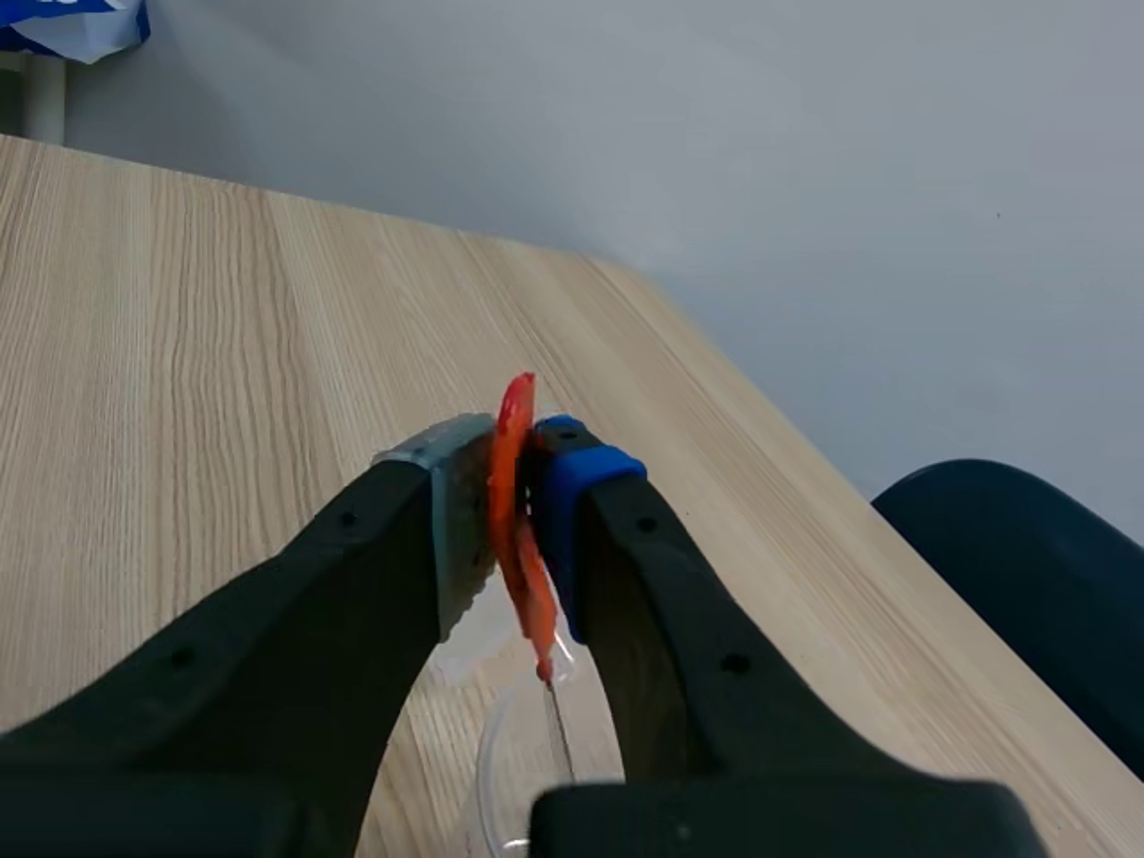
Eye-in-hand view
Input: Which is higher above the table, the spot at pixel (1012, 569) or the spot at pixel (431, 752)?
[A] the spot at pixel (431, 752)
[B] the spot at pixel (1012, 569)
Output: B
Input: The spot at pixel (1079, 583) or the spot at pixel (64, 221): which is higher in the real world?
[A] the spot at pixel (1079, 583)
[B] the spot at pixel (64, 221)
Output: A
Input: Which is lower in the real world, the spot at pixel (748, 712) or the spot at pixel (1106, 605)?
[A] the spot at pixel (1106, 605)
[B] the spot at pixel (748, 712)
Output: A
